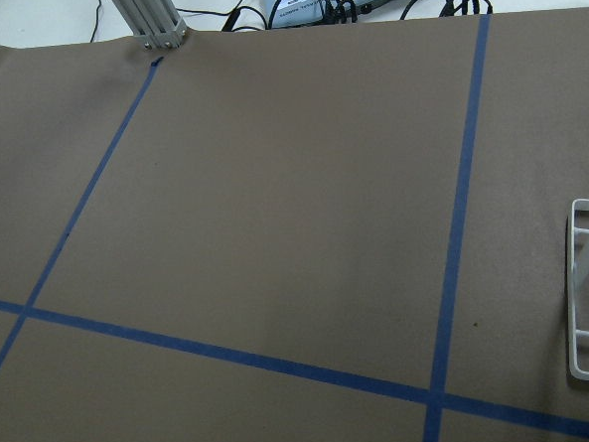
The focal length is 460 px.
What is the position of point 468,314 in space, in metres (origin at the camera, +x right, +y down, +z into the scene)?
(0.128, 0.069, 0.337)

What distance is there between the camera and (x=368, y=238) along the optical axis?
0.39 meters

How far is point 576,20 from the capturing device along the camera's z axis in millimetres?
448

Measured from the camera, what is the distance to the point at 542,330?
31.7 cm

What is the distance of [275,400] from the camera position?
344mm

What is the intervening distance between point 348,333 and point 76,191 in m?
0.36

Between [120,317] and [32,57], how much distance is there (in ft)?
1.69

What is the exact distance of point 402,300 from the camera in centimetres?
35.6

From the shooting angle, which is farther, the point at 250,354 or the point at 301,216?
the point at 301,216

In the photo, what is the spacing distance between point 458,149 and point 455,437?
9.40 inches

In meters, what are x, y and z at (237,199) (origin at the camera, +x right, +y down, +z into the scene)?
(-0.056, -0.022, 0.454)

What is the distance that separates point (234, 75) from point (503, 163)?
32.1 centimetres

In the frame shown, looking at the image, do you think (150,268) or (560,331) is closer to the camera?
(560,331)

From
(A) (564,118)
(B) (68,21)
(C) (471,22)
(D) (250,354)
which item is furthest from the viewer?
(B) (68,21)

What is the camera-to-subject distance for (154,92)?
57.9 cm

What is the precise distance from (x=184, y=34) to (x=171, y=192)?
0.25 meters

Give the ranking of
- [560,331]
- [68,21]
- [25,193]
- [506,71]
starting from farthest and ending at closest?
[68,21], [25,193], [506,71], [560,331]

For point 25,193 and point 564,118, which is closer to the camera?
point 564,118

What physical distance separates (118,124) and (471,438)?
500 millimetres

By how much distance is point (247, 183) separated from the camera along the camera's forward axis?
0.46 metres

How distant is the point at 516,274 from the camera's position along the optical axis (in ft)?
1.12

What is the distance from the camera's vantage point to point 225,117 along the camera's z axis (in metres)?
0.52

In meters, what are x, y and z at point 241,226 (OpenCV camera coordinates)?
(-0.050, 0.006, 0.436)
